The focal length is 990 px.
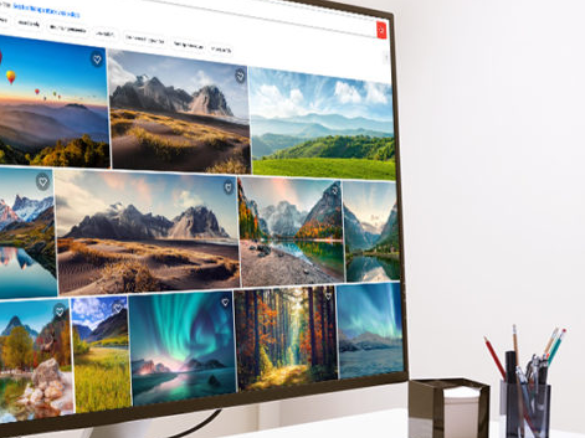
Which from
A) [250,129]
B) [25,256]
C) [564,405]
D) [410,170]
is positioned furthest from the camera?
[410,170]

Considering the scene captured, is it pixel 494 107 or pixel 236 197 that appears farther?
pixel 494 107

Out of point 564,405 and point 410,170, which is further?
point 410,170

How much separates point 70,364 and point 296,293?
0.30 m

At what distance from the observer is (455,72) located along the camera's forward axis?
2.35m

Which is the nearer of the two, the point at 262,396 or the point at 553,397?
the point at 262,396

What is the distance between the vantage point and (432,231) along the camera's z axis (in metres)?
2.41

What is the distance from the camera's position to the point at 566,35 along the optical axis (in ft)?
6.89

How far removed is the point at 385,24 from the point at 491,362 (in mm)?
1204

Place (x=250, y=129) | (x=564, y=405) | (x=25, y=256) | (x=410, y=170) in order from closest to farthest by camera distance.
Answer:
(x=25, y=256) < (x=250, y=129) < (x=564, y=405) < (x=410, y=170)

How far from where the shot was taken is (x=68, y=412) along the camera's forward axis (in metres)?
1.00

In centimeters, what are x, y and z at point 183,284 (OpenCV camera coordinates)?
(-12, 7, 109)

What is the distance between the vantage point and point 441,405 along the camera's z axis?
133 centimetres

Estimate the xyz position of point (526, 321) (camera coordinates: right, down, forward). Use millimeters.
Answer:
(527, 233, 2194)

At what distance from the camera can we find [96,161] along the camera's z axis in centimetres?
105

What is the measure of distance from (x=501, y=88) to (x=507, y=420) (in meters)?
1.11

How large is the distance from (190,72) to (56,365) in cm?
35

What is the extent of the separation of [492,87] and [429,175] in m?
0.28

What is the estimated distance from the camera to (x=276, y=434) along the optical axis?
144 cm

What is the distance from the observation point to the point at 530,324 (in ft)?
7.15

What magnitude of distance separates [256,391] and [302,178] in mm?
266

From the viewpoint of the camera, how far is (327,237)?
48.6 inches

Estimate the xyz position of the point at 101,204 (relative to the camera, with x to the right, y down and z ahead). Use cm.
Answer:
(-20, -2, 104)
